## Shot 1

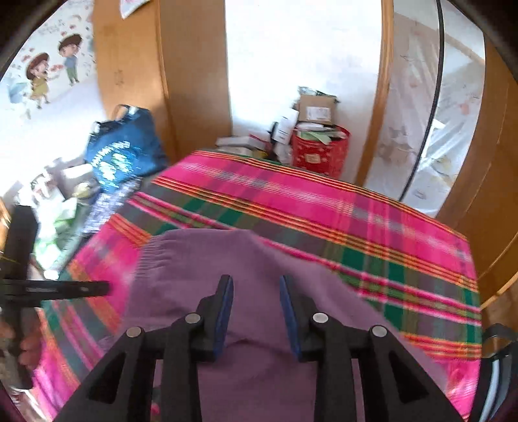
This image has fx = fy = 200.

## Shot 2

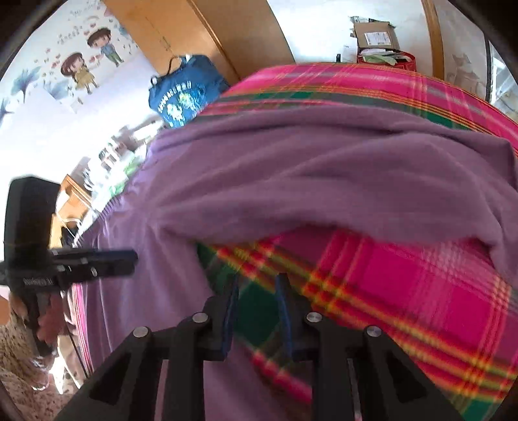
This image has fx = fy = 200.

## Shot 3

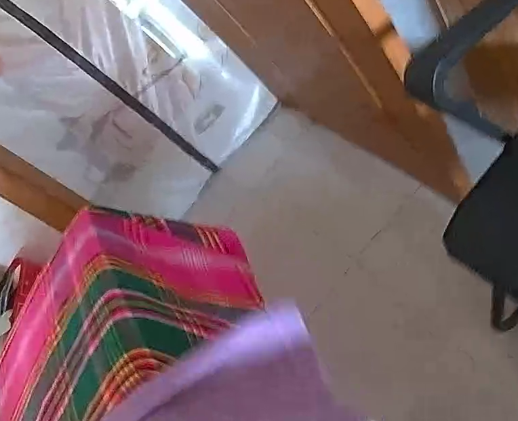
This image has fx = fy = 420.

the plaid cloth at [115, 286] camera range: 12.1 inches
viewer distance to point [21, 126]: 52.7 inches
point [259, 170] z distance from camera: 62.9 inches
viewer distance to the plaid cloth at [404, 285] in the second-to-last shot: 3.9 inches
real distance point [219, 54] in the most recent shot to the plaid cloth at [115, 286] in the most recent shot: 59.4 inches
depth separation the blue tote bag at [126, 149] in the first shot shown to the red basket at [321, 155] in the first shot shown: 15.4 inches
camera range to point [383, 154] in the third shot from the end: 47.3 inches
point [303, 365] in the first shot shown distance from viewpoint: 6.3 inches
